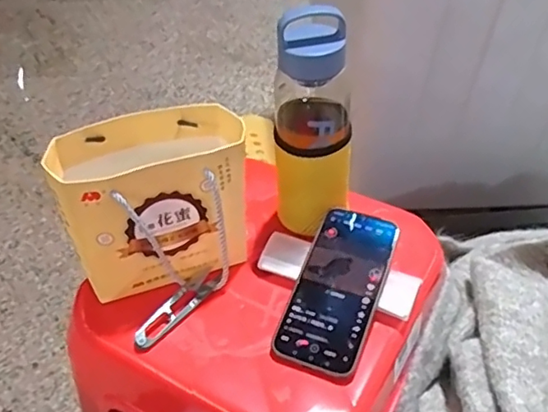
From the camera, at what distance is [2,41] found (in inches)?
73.93

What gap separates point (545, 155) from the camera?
36.54 inches

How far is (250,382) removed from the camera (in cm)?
48.6

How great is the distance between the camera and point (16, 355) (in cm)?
104.4

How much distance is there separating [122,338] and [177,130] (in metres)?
0.198

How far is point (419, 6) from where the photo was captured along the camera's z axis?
2.502ft

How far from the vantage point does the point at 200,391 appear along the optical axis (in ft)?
1.601

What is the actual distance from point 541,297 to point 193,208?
37.4 cm

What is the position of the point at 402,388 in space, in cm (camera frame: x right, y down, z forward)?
(12.4, 17.5, 54.6)

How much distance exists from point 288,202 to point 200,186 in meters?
0.125

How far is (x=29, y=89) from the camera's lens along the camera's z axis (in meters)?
1.676

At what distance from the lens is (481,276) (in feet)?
2.041

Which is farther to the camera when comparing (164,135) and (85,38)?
(85,38)

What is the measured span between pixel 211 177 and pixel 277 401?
7.72 inches

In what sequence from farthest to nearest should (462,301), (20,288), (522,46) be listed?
(20,288) > (522,46) > (462,301)

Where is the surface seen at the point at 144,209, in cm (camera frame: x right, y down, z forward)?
(-11.0, 0.3, 48.1)

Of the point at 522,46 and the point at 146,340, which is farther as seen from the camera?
the point at 522,46

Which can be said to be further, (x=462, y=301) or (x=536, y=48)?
(x=536, y=48)

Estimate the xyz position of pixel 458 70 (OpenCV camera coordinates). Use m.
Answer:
(0.272, -0.200, 0.836)

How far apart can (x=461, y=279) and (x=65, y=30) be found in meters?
1.747

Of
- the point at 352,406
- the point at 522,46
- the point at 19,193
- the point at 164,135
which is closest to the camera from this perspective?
the point at 352,406

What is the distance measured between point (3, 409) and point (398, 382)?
0.736 meters

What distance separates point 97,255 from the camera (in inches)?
19.65
